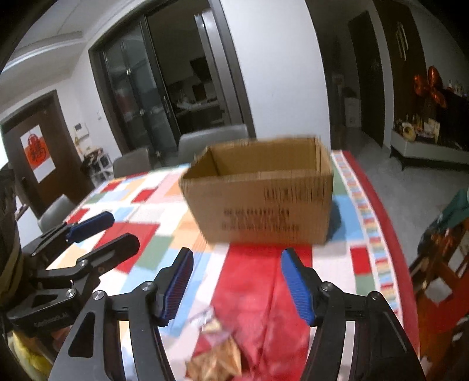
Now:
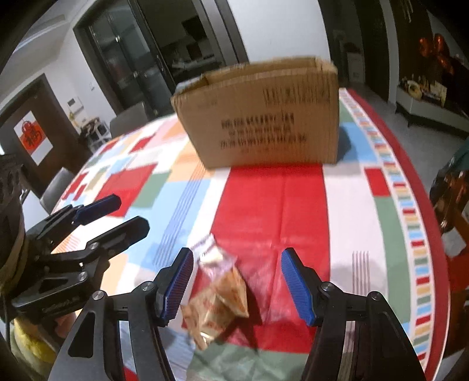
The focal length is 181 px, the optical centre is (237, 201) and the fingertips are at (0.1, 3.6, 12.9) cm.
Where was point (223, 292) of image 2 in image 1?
[221, 356]
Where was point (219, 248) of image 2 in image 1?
[218, 320]
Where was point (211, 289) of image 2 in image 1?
[211, 353]
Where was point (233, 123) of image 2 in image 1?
[235, 212]
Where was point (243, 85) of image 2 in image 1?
[246, 184]
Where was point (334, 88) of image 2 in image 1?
[329, 186]
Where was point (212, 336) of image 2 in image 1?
out of view
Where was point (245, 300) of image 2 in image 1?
[239, 362]
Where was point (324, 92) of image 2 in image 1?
[319, 192]
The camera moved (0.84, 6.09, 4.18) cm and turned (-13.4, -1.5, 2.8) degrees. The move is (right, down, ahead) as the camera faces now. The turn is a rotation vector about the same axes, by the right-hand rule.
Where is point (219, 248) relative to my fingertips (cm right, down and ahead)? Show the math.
In image 1: (218, 320)
Lens distortion: too large to triangulate
Estimated depth ~ 21.5 cm
Right of the camera = (x - centre x) * depth / focal length = (219 - 237) * 21.5 / 181 = -2.1 cm
Down from the camera = (y - centre y) * depth / focal length = (248 - 201) * 21.5 / 181 = 5.6 cm
Offset = (right, down, depth) - fingertips = (-2.1, 5.6, 21.5) - (0.1, 3.6, 12.9) = (-2.2, 2.0, 8.6) cm
If I closed now, would that point be between the fingertips? no
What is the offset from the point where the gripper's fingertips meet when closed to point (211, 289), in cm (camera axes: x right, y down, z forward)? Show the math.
In image 1: (211, 353)
Lens distortion: too large to triangulate
Estimated depth ~ 15.6 cm
Right of the camera ~ -2.5 cm
Down from the camera ~ 8.3 cm
Offset = (right, down, depth) - fingertips = (-2.5, 8.3, 15.6) - (0.1, 3.6, 12.9) = (-2.6, 4.7, 2.7) cm
If I closed now, would that point be between the fingertips? no
